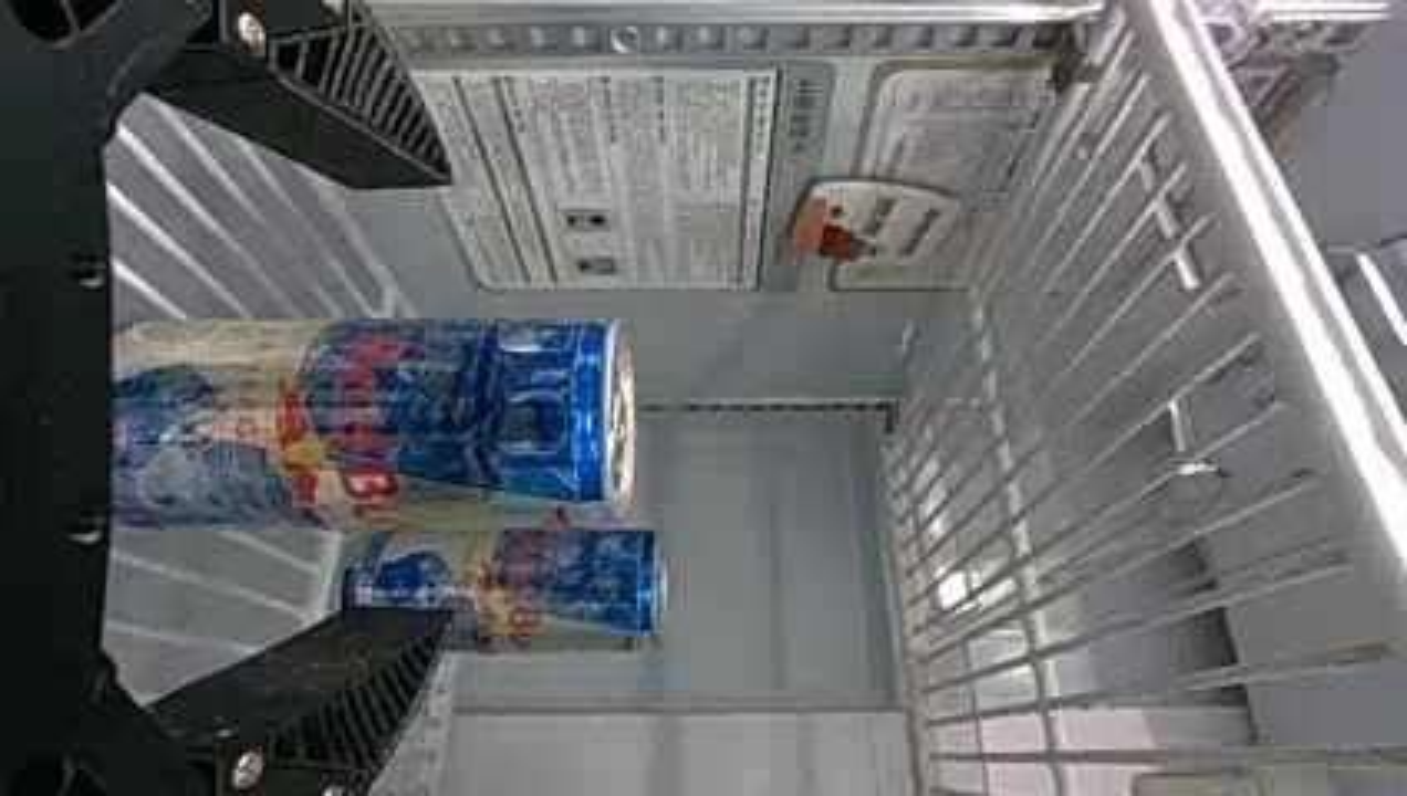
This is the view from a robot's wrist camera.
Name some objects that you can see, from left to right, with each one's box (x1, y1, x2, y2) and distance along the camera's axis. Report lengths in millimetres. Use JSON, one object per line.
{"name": "blue Red Bull can", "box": [113, 322, 634, 527], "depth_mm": 157}
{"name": "blue Red Bull can", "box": [342, 527, 667, 653], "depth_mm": 295}

